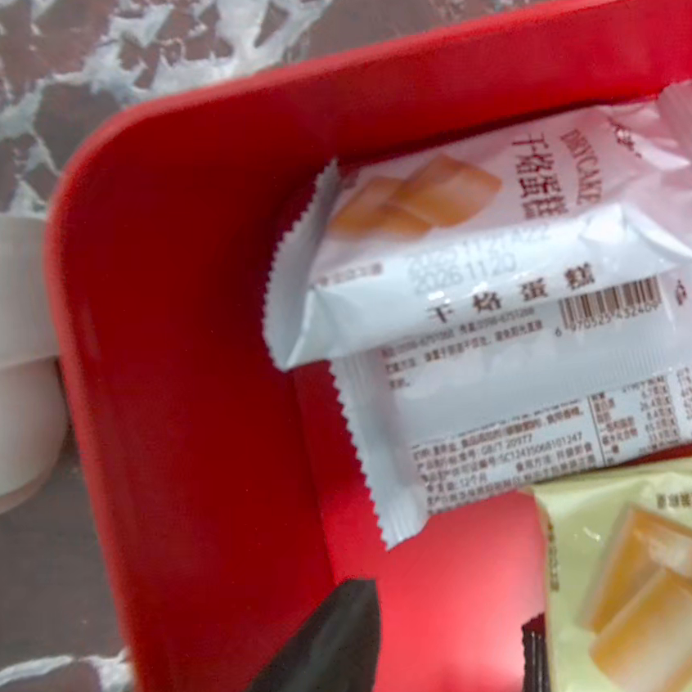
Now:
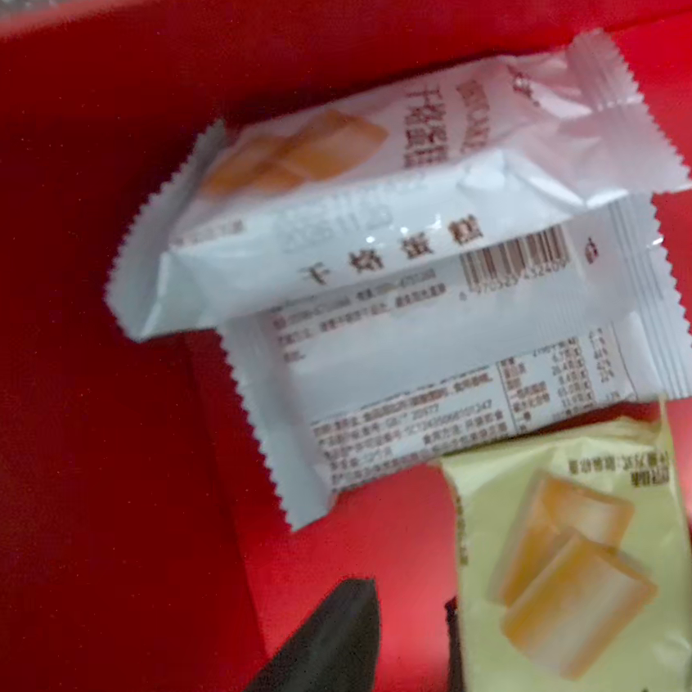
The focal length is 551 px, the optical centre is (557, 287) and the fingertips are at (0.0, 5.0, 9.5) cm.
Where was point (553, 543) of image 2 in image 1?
[641, 574]
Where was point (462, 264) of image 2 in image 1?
[560, 303]
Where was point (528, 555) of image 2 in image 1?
[617, 585]
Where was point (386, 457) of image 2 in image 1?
[480, 483]
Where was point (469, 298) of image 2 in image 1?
[563, 335]
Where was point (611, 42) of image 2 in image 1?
out of view
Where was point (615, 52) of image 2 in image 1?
out of view
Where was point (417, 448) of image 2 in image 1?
[510, 475]
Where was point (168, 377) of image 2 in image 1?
[280, 397]
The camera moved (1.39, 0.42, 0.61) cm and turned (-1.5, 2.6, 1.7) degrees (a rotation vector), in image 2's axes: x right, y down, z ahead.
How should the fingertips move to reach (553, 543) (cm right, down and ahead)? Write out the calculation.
Same point in image 1: (641, 574)
Lens distortion: small
Without the rotation = (641, 574) rotated by (1.5, -2.6, -1.7) degrees = (623, 552)
Disparity in x = 623 - 553 = 70 px
Pixels from centre = 623 - 557 = 66 px
Depth = (focal length * move right - pixels from centre * move ahead) / disparity = (551 * 1.39 - 66 * 0.61) / 70 = (765.89 - 40.26) / 70 = 725.63 / 70 = 10.4 cm
Right of the camera ~ -0.1 cm
Down from the camera ~ 4.5 cm
From the fingertips = (right, down, depth) - fingertips = (-0.1, 4.5, 10.4) - (0.0, 5.0, 9.5) = (-0.1, -0.5, 0.9) cm
Between the fingers? maybe
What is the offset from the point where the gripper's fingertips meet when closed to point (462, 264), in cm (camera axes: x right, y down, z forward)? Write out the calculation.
Same point in image 1: (560, 303)
Lens distortion: small
Without the rotation = (560, 303) rotated by (1.5, -2.6, -1.7) degrees = (535, 289)
Disparity in x = 535 - 462 = 73 px
Pixels from centre = 535 - 557 = -22 px
Depth = (focal length * move right - pixels from centre * move ahead) / disparity = (551 * 1.39 - (-22) * 0.61) / 73 = (765.89 - (-13.42)) / 73 = 779.31 / 73 = 10.7 cm
Right of the camera = (x - centre x) * depth / focal length = (462 - 557) * 10.7 / 551 = -1.8 cm
Down from the camera = (y - centre y) * depth / focal length = (264 - 287) * 10.7 / 551 = -0.4 cm
From the fingertips = (right, down, depth) - fingertips = (-1.8, -0.4, 10.7) - (0.0, 5.0, 9.5) = (-1.8, -5.4, 1.2) cm
Between the fingers? no
